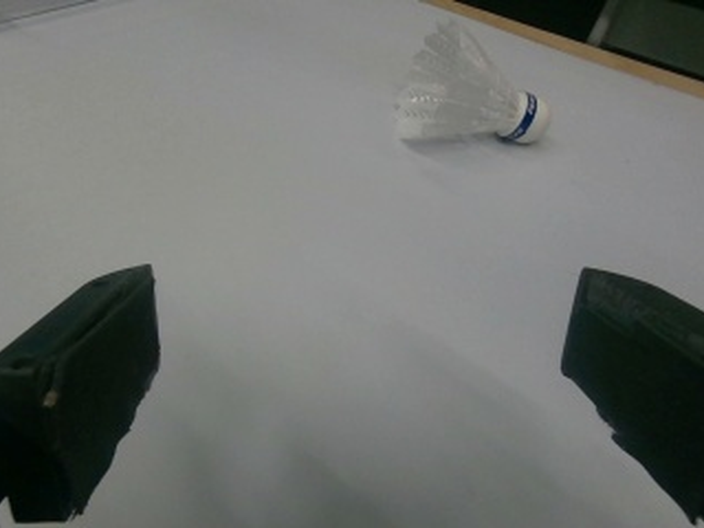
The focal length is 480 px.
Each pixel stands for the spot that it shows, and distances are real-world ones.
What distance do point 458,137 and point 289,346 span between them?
169 millimetres

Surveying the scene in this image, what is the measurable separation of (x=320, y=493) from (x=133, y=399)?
0.250ft

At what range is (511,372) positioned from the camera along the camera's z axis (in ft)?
0.569

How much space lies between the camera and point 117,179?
21.1 centimetres

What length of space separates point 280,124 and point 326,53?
0.097m

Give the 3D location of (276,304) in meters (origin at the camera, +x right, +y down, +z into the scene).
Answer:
(-0.029, 0.015, 0.177)

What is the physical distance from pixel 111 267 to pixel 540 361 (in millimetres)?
164

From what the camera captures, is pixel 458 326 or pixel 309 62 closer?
pixel 458 326

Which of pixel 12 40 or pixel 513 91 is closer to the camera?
pixel 513 91

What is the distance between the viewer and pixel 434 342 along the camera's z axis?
177 mm

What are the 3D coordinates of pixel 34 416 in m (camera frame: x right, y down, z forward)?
(-0.040, 0.019, 0.057)

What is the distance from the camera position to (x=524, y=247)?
0.220m

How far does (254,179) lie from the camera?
22.5 cm

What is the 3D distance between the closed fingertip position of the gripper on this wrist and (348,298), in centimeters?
7.3

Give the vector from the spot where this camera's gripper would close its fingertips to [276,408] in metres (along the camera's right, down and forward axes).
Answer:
(-0.023, 0.039, 0.038)

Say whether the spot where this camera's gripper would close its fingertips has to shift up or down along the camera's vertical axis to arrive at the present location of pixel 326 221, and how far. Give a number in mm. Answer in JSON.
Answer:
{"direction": "up", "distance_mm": 25}

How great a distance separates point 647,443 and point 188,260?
0.157 meters

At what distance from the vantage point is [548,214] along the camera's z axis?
0.239m

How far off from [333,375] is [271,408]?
2.4 cm

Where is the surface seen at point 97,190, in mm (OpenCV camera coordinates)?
(-113, -33, 204)

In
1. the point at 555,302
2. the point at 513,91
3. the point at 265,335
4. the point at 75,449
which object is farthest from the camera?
the point at 513,91

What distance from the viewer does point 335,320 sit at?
0.177m

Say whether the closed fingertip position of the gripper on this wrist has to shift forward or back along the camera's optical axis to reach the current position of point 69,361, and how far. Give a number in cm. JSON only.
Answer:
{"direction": "back", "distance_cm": 5.2}

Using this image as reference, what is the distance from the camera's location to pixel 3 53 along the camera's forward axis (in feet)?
0.896

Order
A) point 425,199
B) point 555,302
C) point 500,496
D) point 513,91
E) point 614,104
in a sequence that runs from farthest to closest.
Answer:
point 614,104, point 513,91, point 425,199, point 555,302, point 500,496

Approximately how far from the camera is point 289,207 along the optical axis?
21.5cm

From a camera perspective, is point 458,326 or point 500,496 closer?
point 500,496
